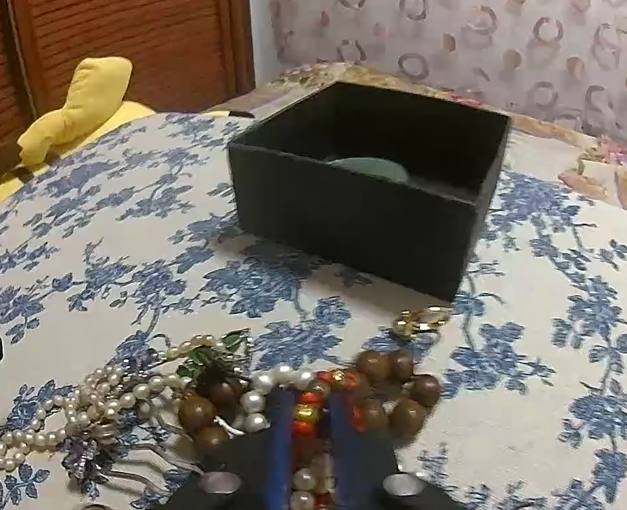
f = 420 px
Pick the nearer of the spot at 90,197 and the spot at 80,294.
The spot at 80,294.

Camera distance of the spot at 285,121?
About 247 millimetres.

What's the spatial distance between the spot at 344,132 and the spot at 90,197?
About 202 millimetres.

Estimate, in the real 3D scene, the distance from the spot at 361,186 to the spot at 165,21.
About 1098 millimetres.

